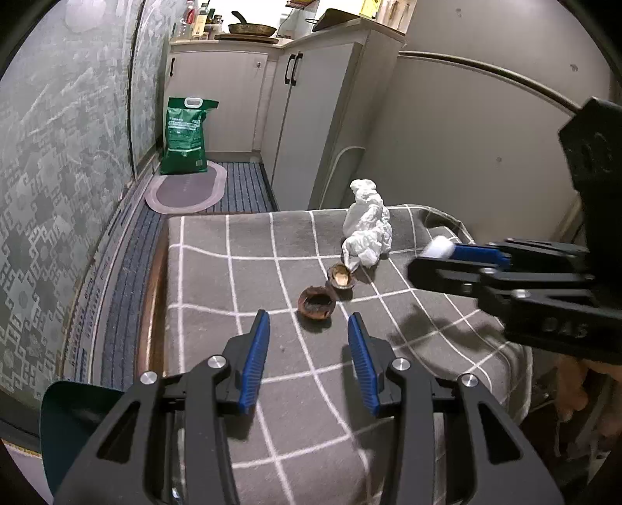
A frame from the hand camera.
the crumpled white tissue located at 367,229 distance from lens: 17.8 cm.
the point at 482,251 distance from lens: 12.1 cm.
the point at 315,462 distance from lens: 6.5 cm.
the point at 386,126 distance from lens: 39.3 cm.
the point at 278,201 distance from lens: 91.5 cm.
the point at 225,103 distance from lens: 102.3 cm.
